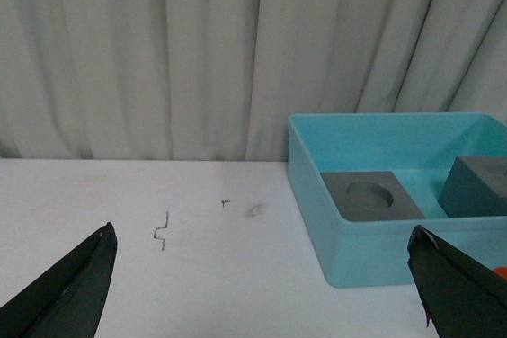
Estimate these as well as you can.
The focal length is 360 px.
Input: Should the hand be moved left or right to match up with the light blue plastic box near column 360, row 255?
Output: right
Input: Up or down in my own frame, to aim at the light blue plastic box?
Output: down
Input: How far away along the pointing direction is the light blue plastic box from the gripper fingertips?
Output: 18.2 centimeters
